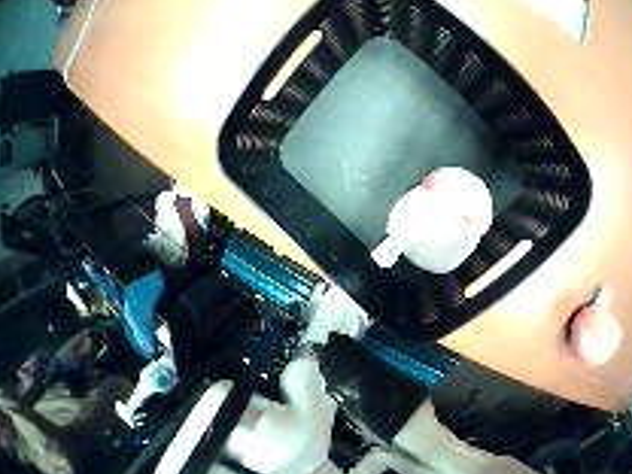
Is the surface at column 262, row 195 more in the foreground than the surface at column 162, row 120? yep
Estimate depth: the surface at column 284, row 62. In centimeters, please. approximately 22.3 centimetres
Can you estimate how far the surface at column 293, row 250 is from the surface at column 199, row 192? In centimeters, please. approximately 25.1 centimetres
How far is the surface at column 302, row 165 from where the picture was taken? In centimeters, please. approximately 37.0 centimetres
